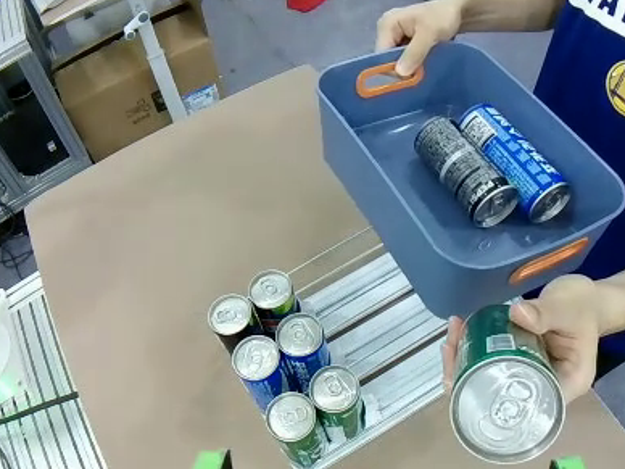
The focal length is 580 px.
The width of the black can at (x=458, y=170) is 1.8 inches.
In the comparison between the blue can at (x=511, y=163) and the dispenser at (x=390, y=327), the closer to the camera is the blue can.
